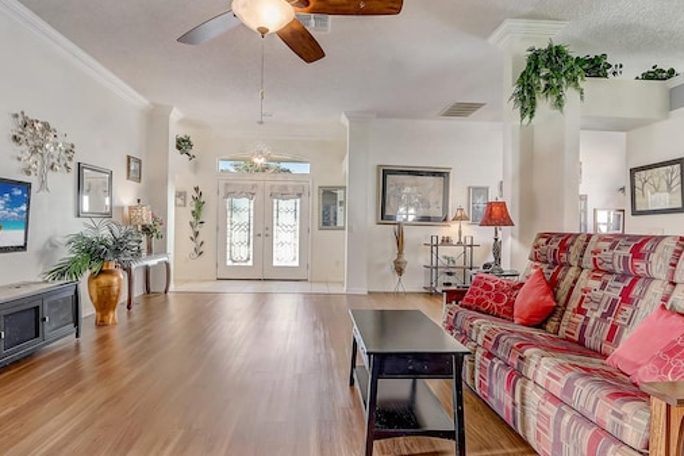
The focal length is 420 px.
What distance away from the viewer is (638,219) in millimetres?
4609

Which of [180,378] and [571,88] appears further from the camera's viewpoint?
[571,88]

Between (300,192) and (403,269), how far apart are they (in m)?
2.56

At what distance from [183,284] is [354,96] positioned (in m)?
4.39

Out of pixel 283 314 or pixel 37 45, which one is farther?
pixel 283 314

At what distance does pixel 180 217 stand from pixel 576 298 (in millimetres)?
6942

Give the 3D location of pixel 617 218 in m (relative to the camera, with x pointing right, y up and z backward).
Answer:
(4.86, 0.17, -7.54)

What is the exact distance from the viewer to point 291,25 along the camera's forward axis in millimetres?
2580

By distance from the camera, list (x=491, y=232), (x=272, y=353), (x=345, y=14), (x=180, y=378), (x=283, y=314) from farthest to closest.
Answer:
1. (x=491, y=232)
2. (x=283, y=314)
3. (x=272, y=353)
4. (x=180, y=378)
5. (x=345, y=14)

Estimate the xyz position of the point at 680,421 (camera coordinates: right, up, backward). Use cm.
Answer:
(100, -57, -128)

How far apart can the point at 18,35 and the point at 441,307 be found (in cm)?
550

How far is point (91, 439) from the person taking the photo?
2.09 m

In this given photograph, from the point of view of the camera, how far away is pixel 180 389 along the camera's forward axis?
2753 millimetres

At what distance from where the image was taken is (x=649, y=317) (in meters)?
1.94

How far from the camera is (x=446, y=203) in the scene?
7238 millimetres

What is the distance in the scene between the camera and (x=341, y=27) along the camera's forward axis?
3801mm

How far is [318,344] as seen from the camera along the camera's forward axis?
3.83 metres

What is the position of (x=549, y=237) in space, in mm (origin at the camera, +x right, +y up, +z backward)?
(1545, -70, -3168)

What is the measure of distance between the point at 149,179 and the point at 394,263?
163 inches

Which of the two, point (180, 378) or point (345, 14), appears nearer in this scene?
point (345, 14)

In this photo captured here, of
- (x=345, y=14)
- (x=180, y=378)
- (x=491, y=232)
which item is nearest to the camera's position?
(x=345, y=14)

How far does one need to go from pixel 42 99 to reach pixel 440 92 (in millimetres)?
4576

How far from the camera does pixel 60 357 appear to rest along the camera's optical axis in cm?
331
